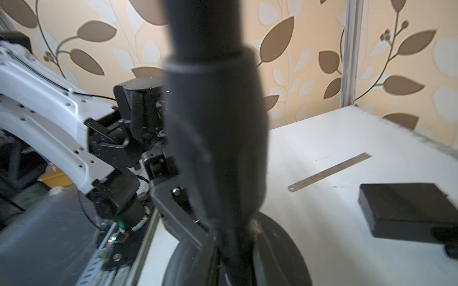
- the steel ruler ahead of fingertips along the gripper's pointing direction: 26 cm
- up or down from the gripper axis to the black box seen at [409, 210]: down
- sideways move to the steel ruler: 24 cm right
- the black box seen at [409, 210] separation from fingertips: 30 cm
